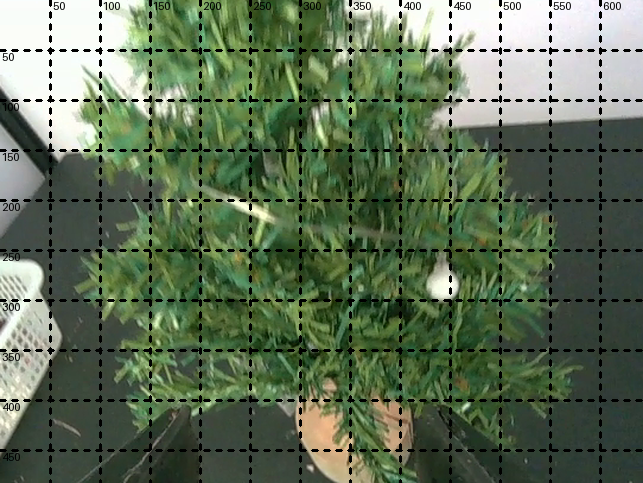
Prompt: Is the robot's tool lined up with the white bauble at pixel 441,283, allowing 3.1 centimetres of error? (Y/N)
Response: N

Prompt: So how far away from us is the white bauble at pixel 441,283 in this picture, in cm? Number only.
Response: 22.4

